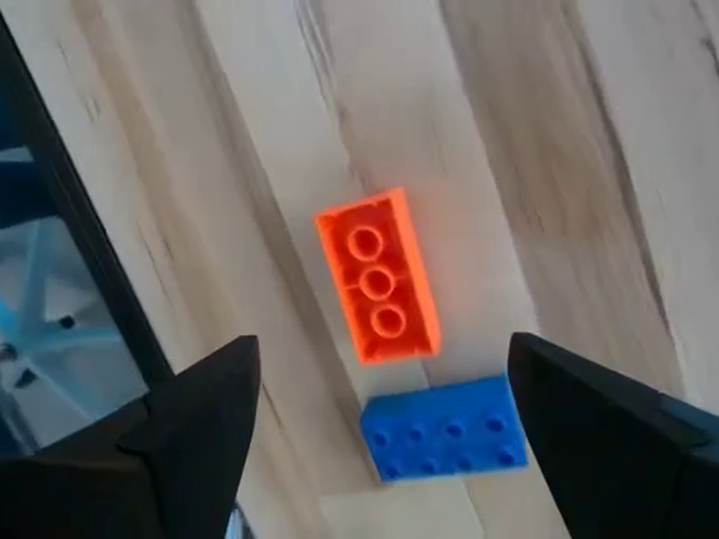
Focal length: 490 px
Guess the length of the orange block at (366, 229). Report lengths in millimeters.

63 millimeters or so.

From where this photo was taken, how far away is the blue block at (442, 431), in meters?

Roughly 0.201 meters.

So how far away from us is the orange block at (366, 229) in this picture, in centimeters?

18.2 centimeters, roughly.

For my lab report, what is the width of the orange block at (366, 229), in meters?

Roughly 0.035 meters.

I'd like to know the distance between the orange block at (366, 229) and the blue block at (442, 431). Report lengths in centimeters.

They're about 9.0 centimeters apart.

